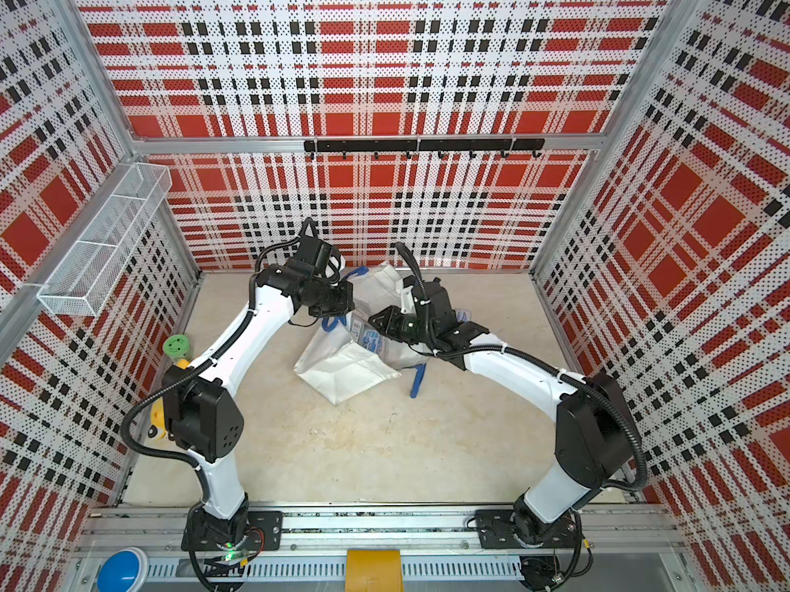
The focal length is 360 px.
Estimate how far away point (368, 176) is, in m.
1.01
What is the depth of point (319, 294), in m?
0.69
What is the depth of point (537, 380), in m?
0.51
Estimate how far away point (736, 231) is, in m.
0.62
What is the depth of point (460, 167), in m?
0.99
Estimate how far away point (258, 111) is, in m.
0.86
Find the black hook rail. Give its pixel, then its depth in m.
(375, 146), 0.890 m
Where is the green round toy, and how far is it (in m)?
(177, 346), 0.995 m
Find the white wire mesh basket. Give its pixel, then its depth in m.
(79, 284), 0.695 m
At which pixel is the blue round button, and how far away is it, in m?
(129, 562), 0.702 m
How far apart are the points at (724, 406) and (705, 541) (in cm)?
27.1
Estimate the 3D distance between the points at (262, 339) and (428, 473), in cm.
53.7
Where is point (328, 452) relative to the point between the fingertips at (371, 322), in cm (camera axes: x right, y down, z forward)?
-10.3, 30.8, 0.0
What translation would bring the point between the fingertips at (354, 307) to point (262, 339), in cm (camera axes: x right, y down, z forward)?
-14.1, 4.7, -29.2
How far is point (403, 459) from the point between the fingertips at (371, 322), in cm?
32.9
